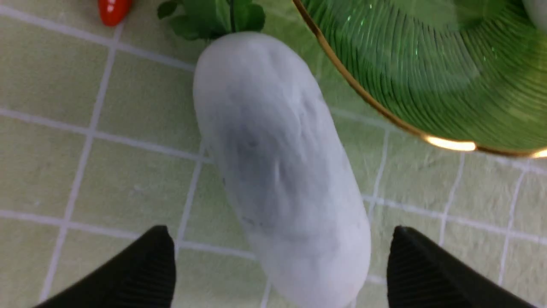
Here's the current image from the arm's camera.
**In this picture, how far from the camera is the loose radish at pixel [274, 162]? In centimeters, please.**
14.2cm.

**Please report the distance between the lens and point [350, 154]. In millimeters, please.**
Estimated at 205mm.

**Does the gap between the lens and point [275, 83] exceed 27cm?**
No

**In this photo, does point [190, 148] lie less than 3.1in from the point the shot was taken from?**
No

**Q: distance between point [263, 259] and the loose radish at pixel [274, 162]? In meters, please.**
They're about 0.042m apart.

